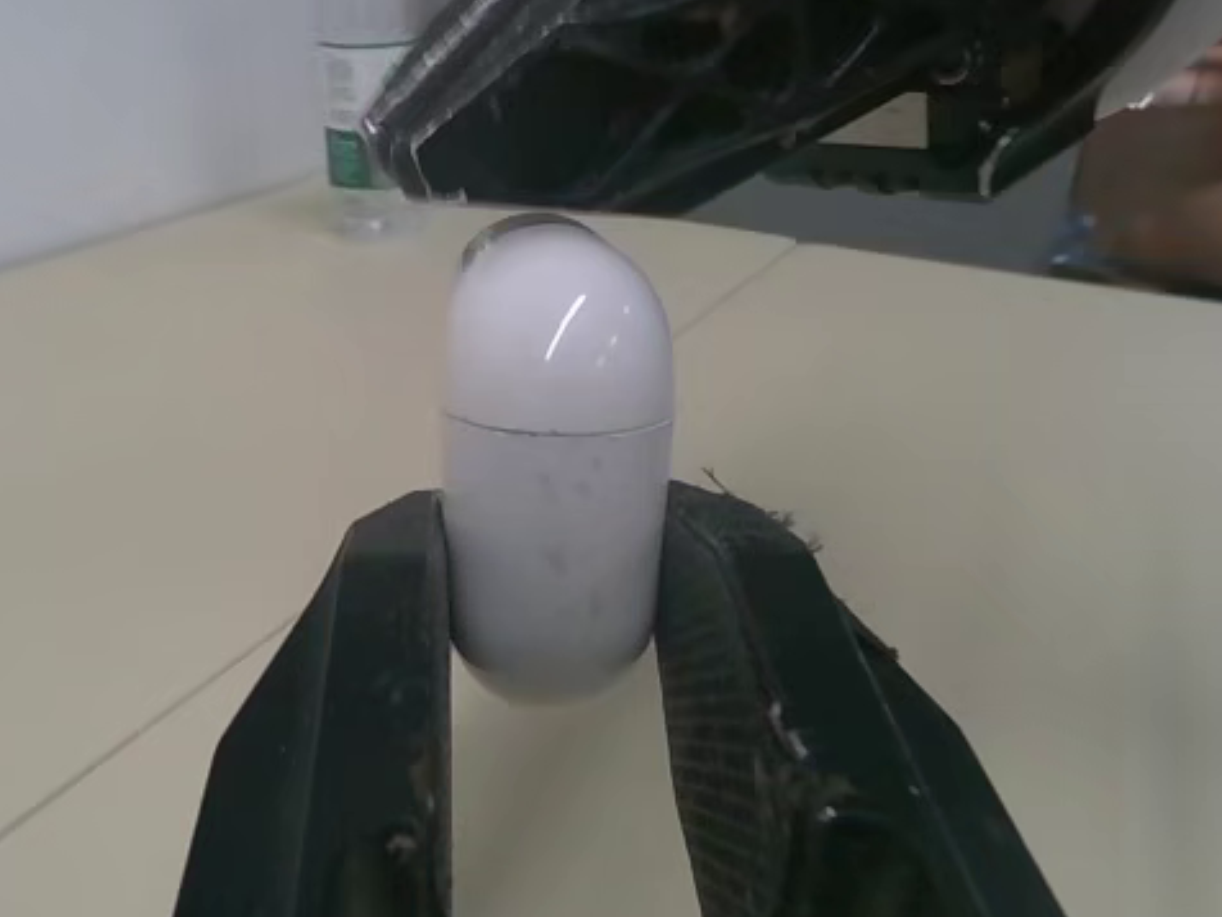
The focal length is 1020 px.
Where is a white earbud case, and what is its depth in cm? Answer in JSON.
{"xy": [548, 461], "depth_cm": 8.1}
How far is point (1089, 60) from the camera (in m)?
0.124
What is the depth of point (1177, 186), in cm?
87.0
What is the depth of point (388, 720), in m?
0.065
